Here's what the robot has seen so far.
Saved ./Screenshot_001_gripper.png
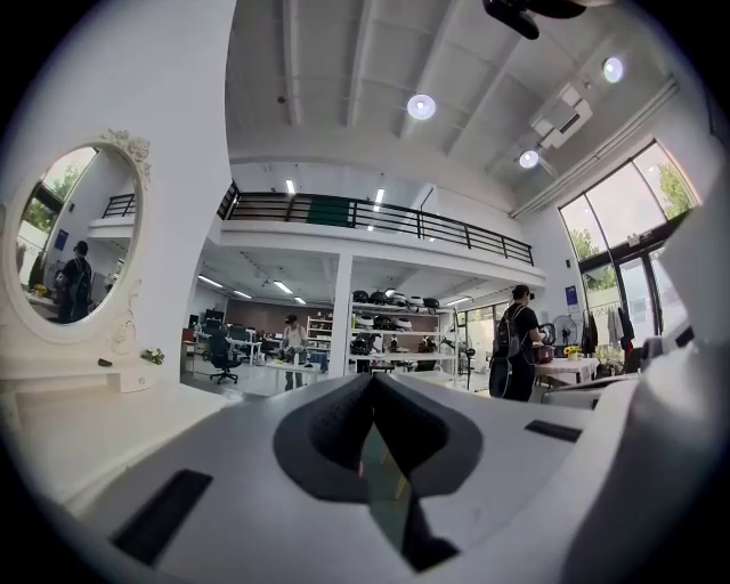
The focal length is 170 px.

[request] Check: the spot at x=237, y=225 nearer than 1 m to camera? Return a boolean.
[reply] false
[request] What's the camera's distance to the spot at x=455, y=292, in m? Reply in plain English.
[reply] Looks like 4.50 m.
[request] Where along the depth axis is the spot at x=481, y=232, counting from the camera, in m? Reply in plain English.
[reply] Maybe 3.43 m.
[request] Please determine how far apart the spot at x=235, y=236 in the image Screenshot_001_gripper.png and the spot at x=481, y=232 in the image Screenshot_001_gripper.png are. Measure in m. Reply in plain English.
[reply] ~5.02 m
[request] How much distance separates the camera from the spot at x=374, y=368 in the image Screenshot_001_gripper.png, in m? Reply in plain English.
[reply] Its depth is about 3.54 m.
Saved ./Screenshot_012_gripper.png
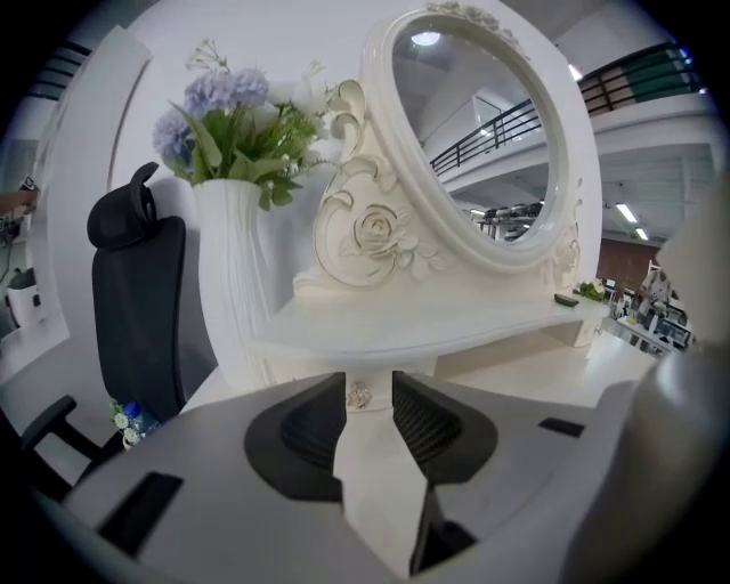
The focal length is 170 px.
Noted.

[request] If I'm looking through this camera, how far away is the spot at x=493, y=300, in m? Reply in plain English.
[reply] Estimated at 0.27 m.
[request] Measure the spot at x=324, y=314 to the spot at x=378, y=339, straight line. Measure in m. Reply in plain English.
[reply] It's about 0.08 m.
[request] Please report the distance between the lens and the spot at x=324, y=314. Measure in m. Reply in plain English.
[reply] 0.20 m or so.
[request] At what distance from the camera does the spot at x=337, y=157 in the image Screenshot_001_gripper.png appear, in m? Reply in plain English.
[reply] It's about 3.30 m away.
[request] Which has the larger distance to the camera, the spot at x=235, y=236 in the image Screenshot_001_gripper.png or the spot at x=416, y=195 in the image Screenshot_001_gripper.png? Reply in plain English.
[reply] The spot at x=416, y=195 in the image Screenshot_001_gripper.png is deeper.
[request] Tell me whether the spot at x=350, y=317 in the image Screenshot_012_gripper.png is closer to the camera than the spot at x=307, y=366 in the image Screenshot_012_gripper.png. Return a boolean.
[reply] false
